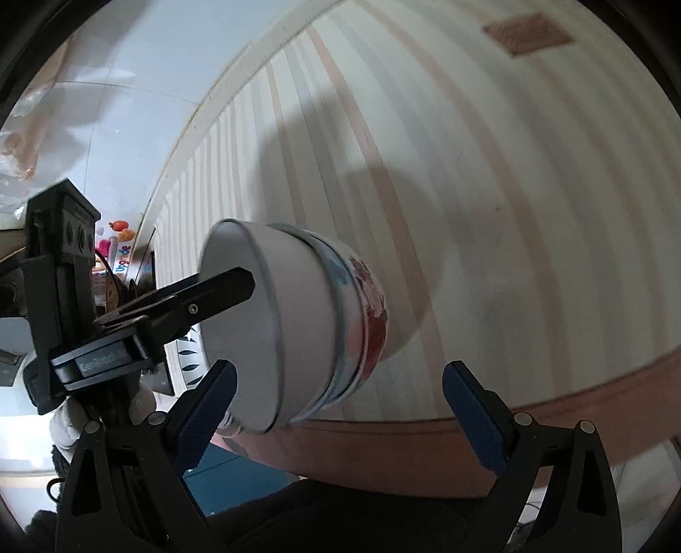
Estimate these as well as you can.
If I'm looking through this camera, how far away is the spot at [165, 220]? -> Around 51.0 cm.
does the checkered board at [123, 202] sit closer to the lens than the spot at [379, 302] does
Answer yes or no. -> I can't tell, because I don't see any checkered board.
Give a pixel on any bowls, and its distance along the optical axis in centimeters. -> [319, 298], 10.8 cm
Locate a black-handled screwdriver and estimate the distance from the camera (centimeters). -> There isn't a black-handled screwdriver in this view.
